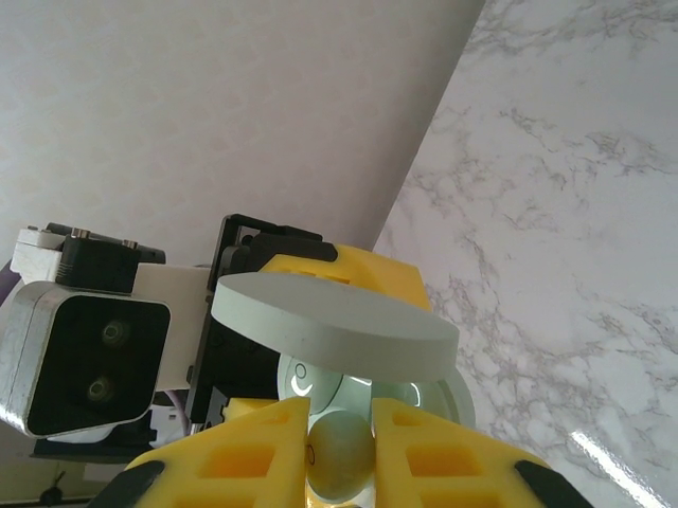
| camera proximity the lid at (x=334, y=316) vs point (x=110, y=222) | the lid at (x=334, y=316) |
| point (x=126, y=217) distance to camera | 62cm |
| depth at point (x=351, y=29) | 64cm |
